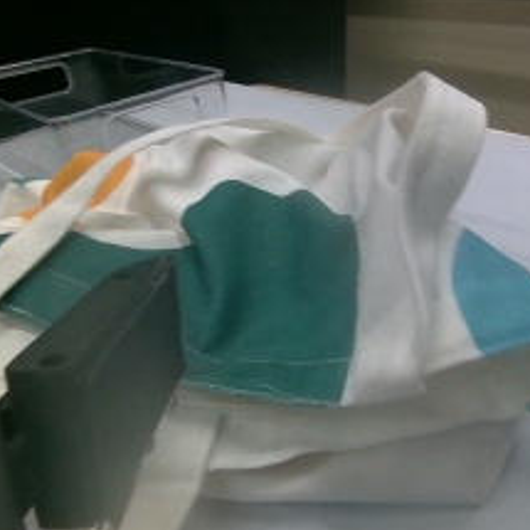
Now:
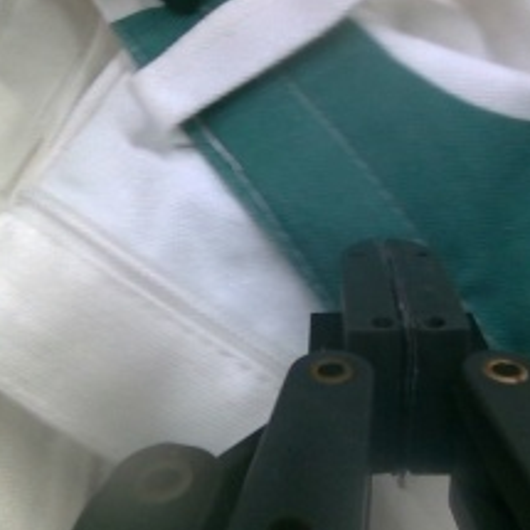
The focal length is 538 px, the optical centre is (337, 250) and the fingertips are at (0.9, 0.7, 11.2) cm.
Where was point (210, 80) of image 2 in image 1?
[4, 281]
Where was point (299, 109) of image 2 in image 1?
[55, 278]
